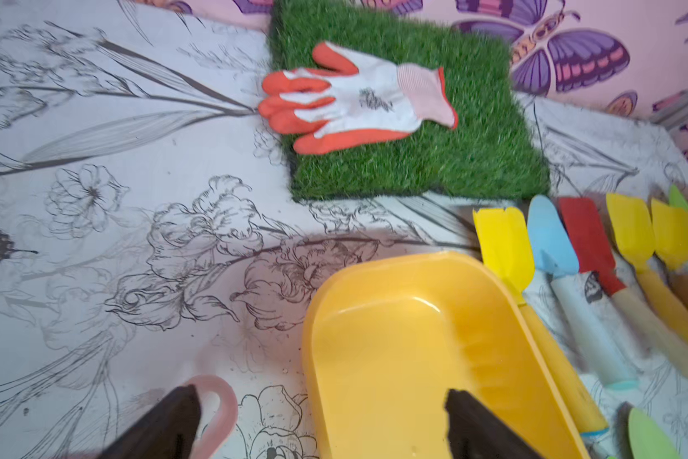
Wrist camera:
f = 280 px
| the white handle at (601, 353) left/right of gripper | Right |
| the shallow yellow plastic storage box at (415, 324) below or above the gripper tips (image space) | Above |
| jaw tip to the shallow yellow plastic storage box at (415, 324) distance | 0.170 m |
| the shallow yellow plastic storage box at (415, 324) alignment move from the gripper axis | Right: 0.079 m, down: 0.080 m |
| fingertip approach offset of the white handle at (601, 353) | 0.120 m |
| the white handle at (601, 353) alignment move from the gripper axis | Right: 0.247 m, down: 0.105 m |
